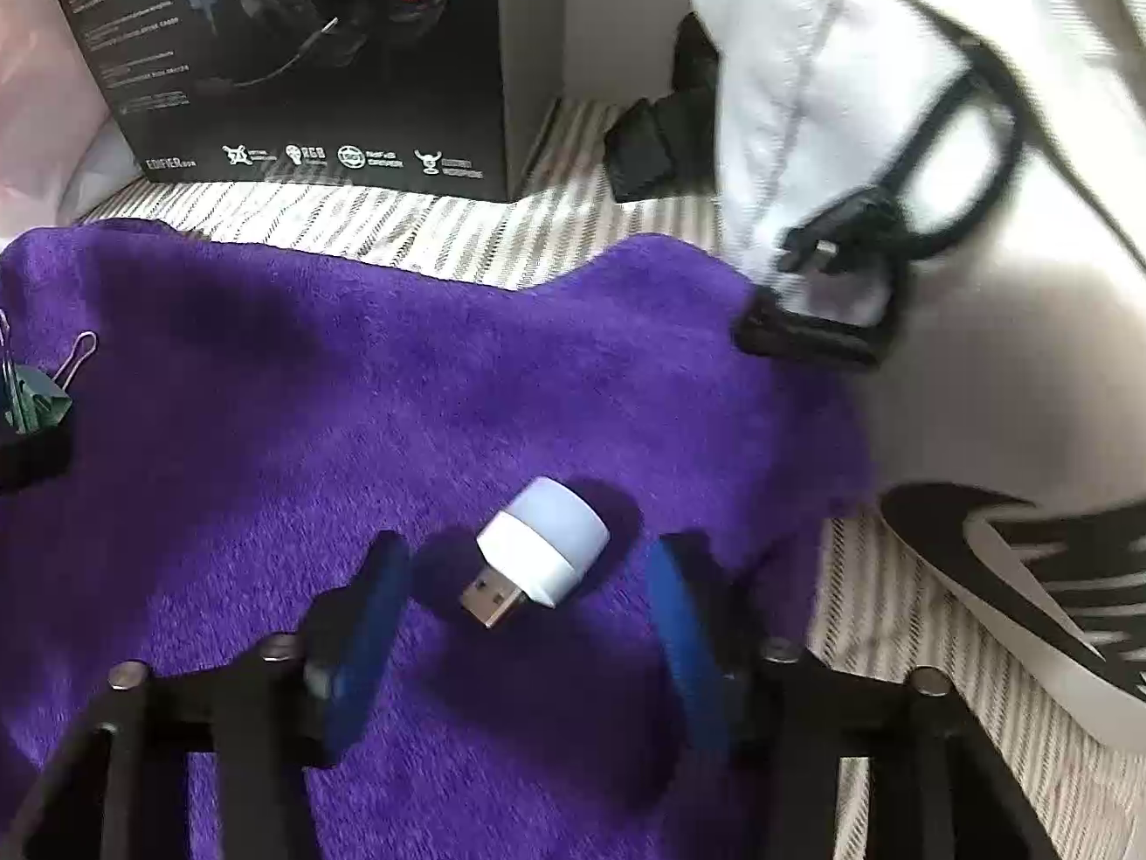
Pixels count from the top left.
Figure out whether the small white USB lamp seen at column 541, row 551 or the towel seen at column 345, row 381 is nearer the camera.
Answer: The small white USB lamp.
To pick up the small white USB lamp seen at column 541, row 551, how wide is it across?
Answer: 0.9 inches.
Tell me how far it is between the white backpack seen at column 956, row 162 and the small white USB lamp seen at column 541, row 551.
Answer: 4.2 inches.
